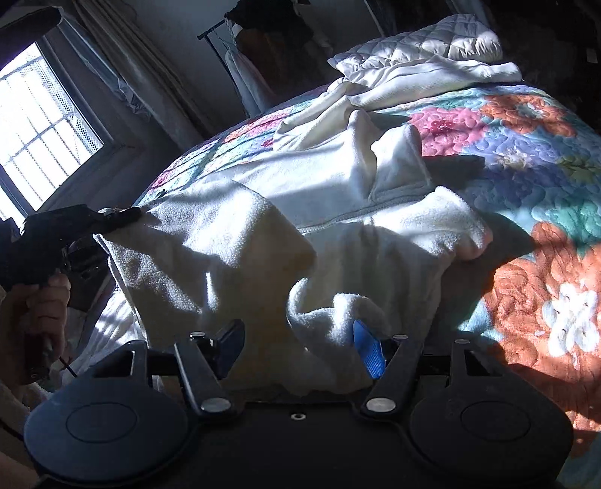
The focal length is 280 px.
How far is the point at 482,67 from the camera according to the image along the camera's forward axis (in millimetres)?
377

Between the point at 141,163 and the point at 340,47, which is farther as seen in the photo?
the point at 141,163

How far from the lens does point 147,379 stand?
0.212 ft

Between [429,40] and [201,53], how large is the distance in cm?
130.9

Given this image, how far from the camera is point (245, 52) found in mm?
1071

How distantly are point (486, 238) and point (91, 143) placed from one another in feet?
6.48

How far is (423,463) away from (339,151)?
446 millimetres

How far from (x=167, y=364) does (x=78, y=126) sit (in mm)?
1987

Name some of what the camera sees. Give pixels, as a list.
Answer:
- fleece (331, 312)
- window (37, 128)

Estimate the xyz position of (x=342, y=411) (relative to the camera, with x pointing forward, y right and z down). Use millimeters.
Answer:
(57, 10, 34)

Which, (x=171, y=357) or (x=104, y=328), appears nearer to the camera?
(x=171, y=357)

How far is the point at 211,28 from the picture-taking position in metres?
1.01

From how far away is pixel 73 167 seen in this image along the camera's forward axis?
1259 millimetres

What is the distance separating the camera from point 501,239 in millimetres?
206

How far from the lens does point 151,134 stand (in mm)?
1481

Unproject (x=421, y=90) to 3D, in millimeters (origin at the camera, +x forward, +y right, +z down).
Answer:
(449, 250, -346)

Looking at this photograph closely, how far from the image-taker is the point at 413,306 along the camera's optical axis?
0.646 ft
